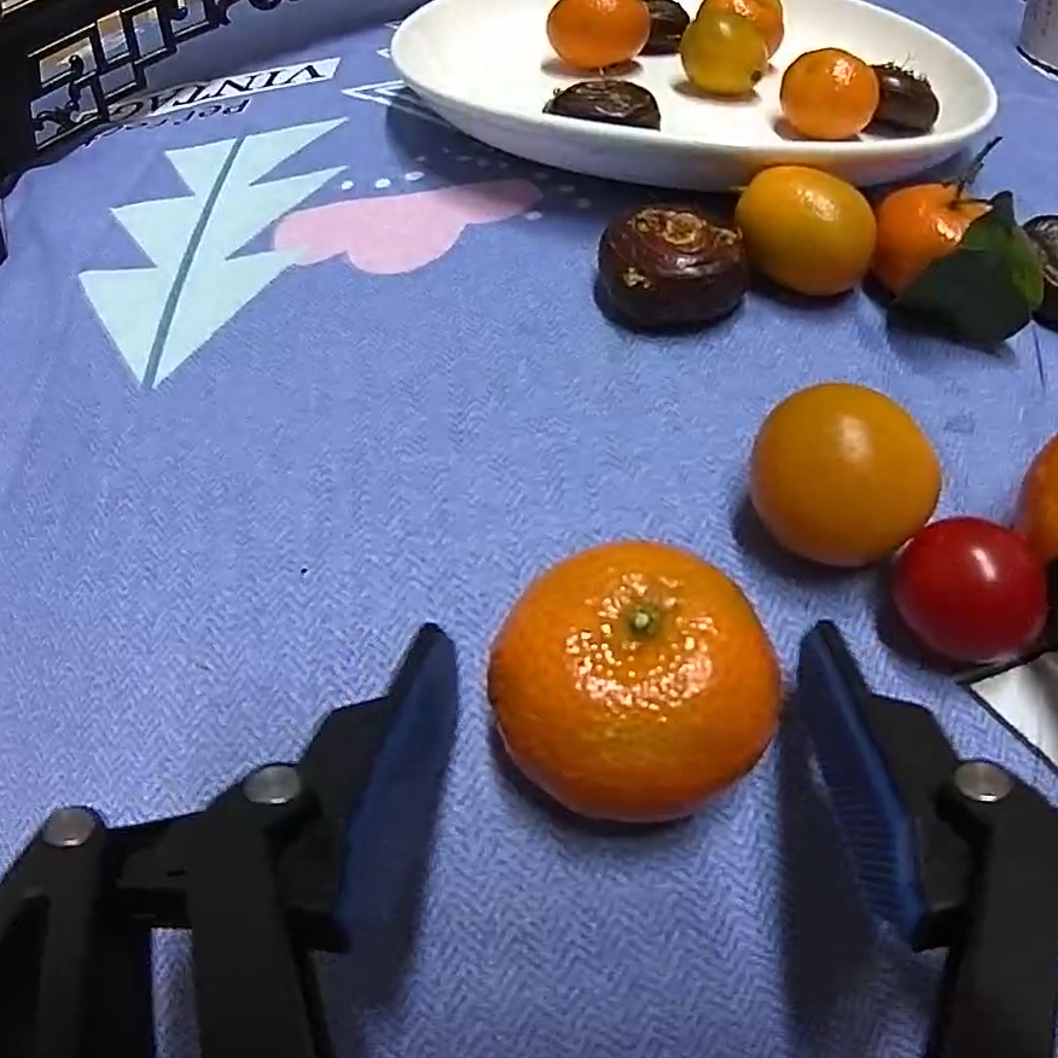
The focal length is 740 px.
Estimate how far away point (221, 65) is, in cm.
34.0
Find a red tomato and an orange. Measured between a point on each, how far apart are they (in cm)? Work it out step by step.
Red tomato: at (966, 586), depth ~ 12.2 cm
Orange: at (631, 673), depth ~ 10.0 cm
Difference in the image plane ~ 6.0 cm
Depth difference = 12.2 - 10.0 = 2.2 cm
Total distance = sqrt(difference in the image plane**2 + depth difference**2) = sqrt(6.0**2 + 2.2**2) = 6.4 cm
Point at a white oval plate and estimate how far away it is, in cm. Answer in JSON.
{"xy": [470, 51], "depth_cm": 29.5}
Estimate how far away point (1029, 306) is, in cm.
18.1
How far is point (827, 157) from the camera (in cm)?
19.8
